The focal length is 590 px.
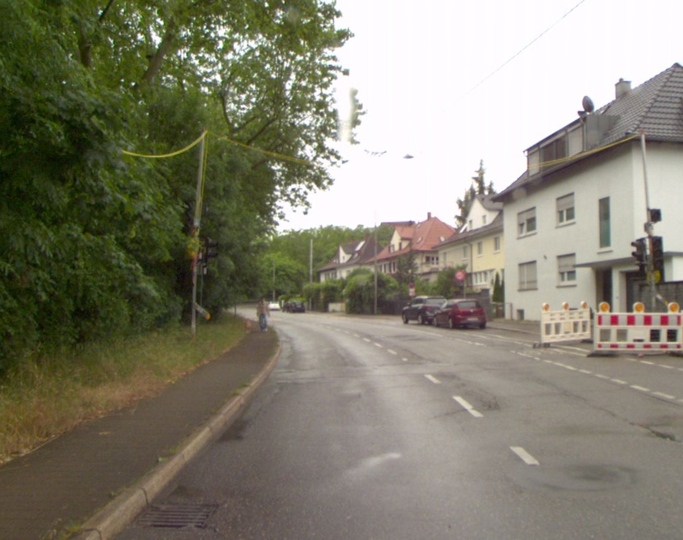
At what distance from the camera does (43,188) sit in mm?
6336

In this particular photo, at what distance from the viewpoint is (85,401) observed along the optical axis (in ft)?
27.4

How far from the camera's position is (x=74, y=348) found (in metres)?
11.3

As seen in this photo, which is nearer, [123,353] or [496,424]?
[496,424]

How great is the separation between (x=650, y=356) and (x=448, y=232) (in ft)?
199

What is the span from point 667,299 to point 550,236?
1229cm

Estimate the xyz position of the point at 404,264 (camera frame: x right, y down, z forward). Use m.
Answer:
(6.99, -0.56, 63.67)

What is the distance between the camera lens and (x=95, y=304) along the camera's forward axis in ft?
35.5

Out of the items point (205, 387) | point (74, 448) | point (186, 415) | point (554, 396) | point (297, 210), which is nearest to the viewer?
point (74, 448)

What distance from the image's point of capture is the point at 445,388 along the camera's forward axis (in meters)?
10.4

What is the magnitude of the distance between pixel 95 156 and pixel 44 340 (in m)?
5.10

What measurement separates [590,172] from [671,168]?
3.59 meters

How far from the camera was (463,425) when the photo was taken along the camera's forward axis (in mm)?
7476

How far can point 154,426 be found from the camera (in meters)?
7.45

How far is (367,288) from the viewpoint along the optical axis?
5619cm

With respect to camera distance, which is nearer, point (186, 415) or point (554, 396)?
point (186, 415)

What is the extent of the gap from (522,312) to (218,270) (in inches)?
777

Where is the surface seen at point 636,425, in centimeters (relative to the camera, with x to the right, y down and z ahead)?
(379, 199, 723)

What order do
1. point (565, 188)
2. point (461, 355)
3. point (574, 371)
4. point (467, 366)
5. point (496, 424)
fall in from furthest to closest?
1. point (565, 188)
2. point (461, 355)
3. point (467, 366)
4. point (574, 371)
5. point (496, 424)

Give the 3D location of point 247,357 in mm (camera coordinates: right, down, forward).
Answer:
(-2482, 2379, 16066)

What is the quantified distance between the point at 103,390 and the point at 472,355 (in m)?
9.83

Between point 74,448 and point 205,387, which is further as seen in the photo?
point 205,387

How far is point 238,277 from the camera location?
27.0m
